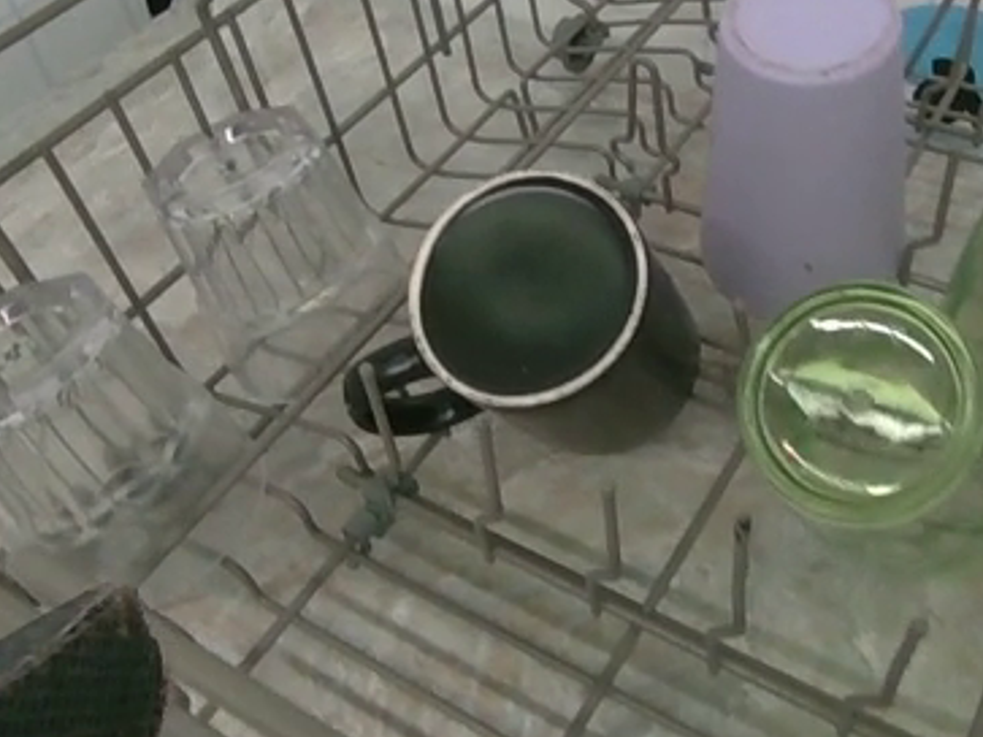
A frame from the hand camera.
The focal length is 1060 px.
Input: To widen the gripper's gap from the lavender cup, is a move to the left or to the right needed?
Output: Left.
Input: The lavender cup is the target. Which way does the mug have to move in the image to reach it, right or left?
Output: Right.
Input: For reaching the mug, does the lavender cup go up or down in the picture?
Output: Down.
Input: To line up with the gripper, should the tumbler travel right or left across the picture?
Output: Left.
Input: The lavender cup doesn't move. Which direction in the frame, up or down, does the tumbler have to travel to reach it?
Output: Up.
